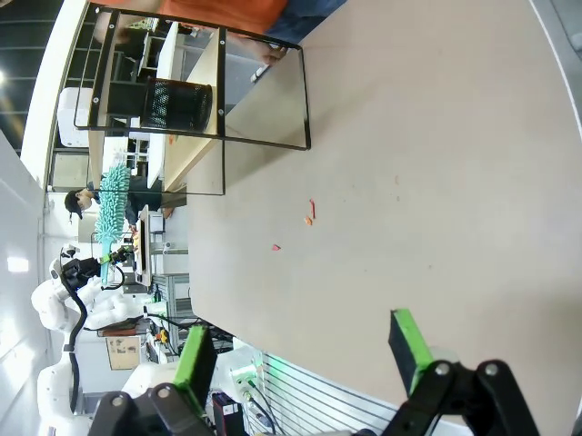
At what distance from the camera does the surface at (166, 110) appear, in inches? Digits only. 18.0
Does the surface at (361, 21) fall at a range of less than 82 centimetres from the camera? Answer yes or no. Yes
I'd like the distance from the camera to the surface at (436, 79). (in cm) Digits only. 31.9
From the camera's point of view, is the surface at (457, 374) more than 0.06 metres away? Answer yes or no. Yes
